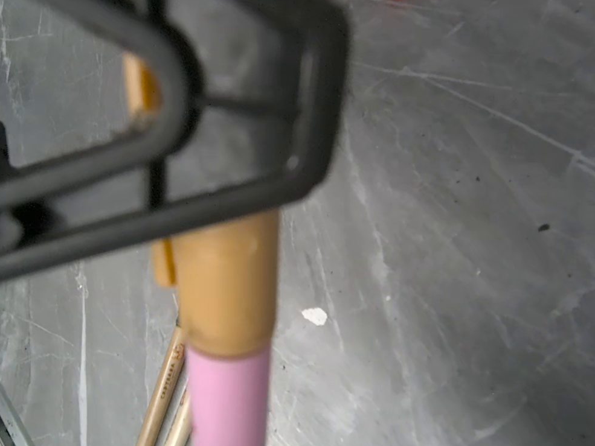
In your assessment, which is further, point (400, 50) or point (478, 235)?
point (400, 50)

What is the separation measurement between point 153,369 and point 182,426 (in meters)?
0.040

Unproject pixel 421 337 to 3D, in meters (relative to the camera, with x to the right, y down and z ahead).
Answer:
(0.058, 0.052, 0.208)

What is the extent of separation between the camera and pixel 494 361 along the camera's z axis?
7.81 inches

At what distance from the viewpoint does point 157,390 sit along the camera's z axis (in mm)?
224

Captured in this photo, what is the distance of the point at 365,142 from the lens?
241mm

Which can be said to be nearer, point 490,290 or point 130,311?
point 490,290

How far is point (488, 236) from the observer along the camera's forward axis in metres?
0.213

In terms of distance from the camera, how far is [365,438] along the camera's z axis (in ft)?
0.662

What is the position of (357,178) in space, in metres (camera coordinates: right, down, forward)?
(0.031, -0.022, 0.236)

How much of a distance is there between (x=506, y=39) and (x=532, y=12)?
0.055 ft

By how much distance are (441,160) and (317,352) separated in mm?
113

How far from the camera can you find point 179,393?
23.0 centimetres

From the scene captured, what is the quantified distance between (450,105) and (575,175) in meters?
0.063

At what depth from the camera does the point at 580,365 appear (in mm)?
191

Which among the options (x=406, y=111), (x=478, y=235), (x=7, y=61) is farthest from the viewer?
(x=7, y=61)

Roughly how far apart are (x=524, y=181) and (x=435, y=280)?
59mm

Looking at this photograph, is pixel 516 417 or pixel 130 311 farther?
pixel 130 311

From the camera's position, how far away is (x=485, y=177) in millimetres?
220

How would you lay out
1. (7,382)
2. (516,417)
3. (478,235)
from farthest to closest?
(7,382) > (478,235) > (516,417)

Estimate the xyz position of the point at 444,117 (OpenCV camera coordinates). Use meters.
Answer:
(0.074, -0.051, 0.233)

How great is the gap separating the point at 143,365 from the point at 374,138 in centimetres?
18.8

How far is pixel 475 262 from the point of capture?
211mm
